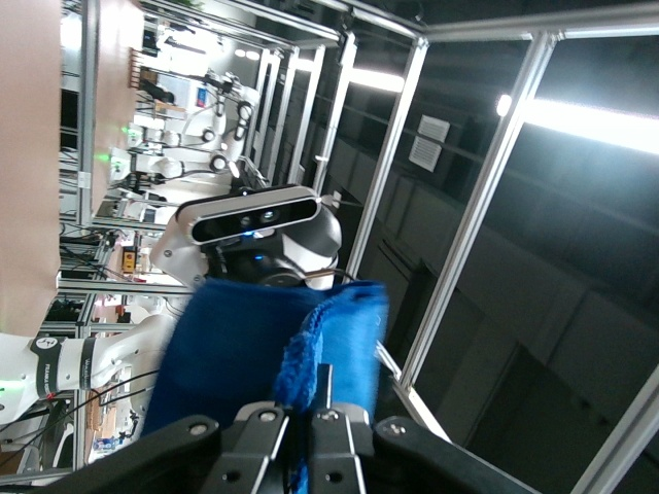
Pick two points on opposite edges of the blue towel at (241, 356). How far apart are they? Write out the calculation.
Actual size ≈ 9.2 cm
Edges: (166, 355), (376, 359)
Size in pixels = √((376 - 166)² + (359 - 355)²) = 210 px
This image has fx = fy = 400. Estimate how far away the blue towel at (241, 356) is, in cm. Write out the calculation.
Distance = focal length · actual size / size in pixels = 400 · 9.2 / 210 = 17.5 cm
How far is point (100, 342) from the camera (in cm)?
91.4
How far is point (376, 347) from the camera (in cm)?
18.5
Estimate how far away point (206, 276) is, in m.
0.301
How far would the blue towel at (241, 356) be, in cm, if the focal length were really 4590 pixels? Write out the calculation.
Distance = focal length · actual size / size in pixels = 4590 · 9.2 / 210 = 201.1 cm
